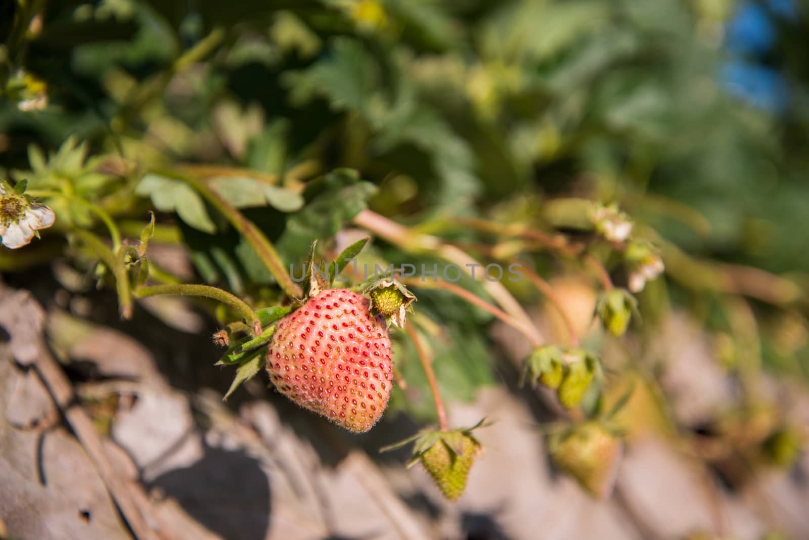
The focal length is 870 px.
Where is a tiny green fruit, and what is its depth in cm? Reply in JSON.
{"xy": [590, 457], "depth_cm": 25.1}
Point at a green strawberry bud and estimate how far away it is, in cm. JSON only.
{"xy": [445, 456], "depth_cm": 21.1}
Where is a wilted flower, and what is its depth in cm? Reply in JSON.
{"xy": [643, 265], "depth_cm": 23.3}
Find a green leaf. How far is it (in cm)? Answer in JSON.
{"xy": [324, 210], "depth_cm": 22.8}
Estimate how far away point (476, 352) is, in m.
0.27
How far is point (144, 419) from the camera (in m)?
0.25
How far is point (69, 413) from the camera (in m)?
0.23
